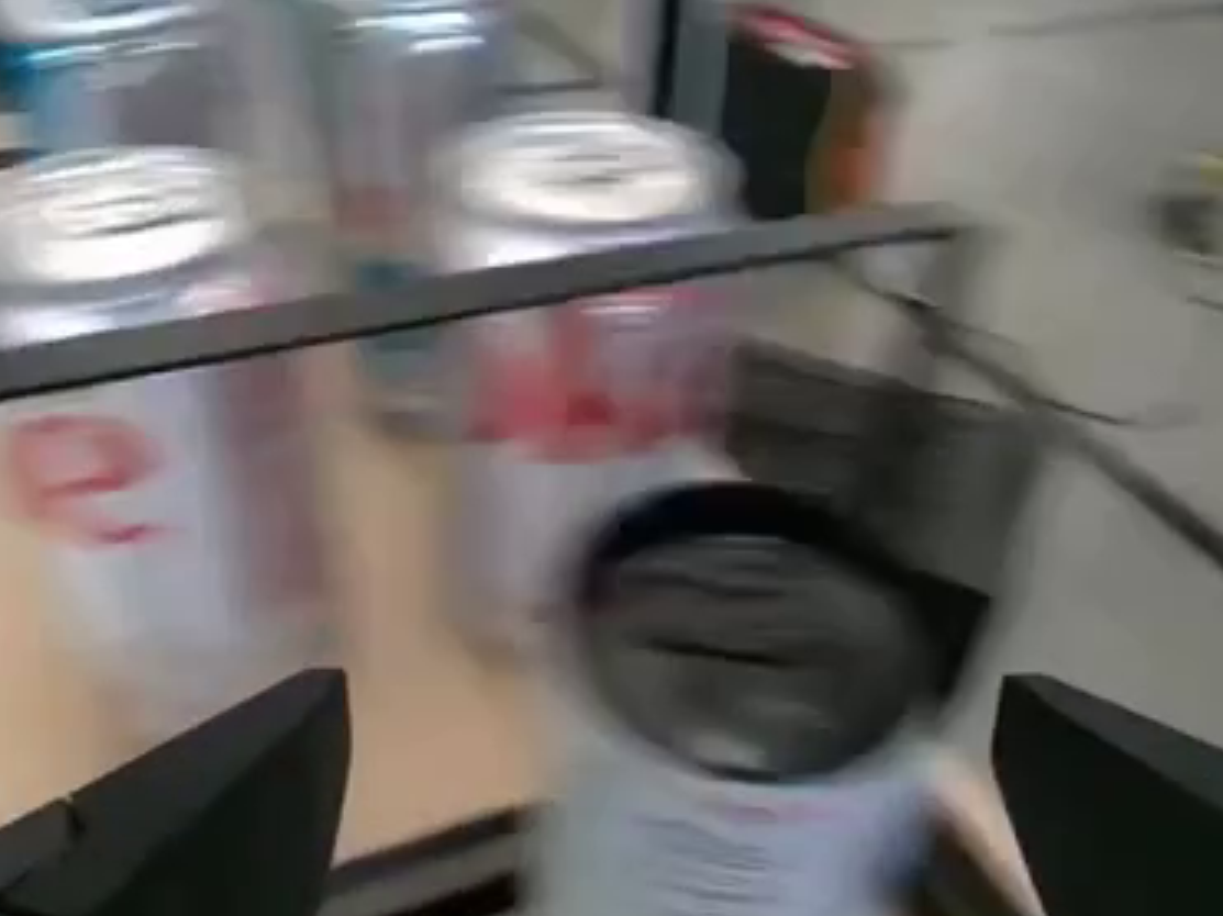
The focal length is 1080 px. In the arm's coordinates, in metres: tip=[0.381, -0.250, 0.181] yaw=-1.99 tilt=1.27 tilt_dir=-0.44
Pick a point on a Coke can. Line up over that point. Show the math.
Coke can: pixel (585, 410)
Spot straight below the gripper: below the image
Gap right in the image ≈ -0.006 m
Gap up in the image ≈ 0.127 m
Image right, in the arm's axes = (cos(yaw), sin(yaw)) = (cos(-1.99), sin(-1.99)) = (-0.407, -0.913)
Image up, in the arm's axes = (-sin(yaw), cos(yaw)) = (0.913, -0.407)
Move = gap right · image right + gap up · image up = -0.006 · (-0.407, -0.913) + 0.127 · (0.913, -0.407) = (0.118, -0.046) m
Target = tip + move = (0.381, -0.250) + (0.118, -0.046) = (0.499, -0.296) m
Distance to move = √(0.118² + (-0.046)²) = 0.127 m
Lined up before moving (within 0.02 m)? 0.127 ≥ 0.02, so no
